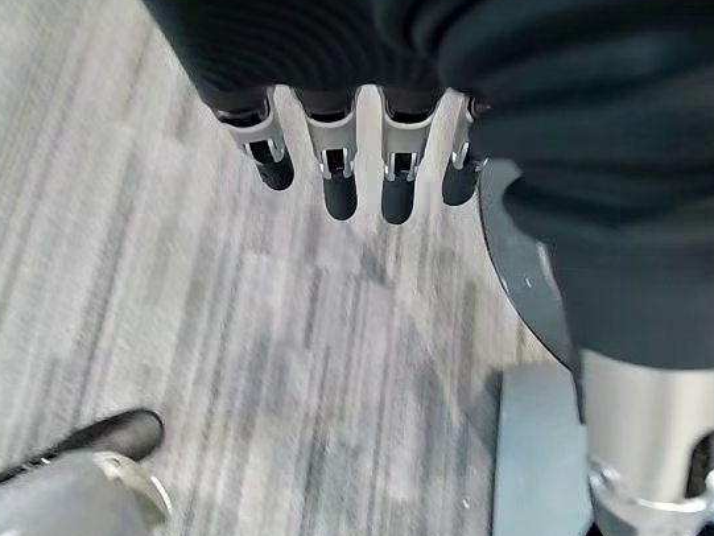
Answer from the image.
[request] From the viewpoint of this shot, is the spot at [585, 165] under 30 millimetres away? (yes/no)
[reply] No
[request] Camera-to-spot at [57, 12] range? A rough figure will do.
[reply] Approximately 578 millimetres
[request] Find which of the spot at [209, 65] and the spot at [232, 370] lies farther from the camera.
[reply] The spot at [232, 370]
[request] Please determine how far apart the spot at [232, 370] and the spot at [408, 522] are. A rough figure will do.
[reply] Approximately 333 millimetres
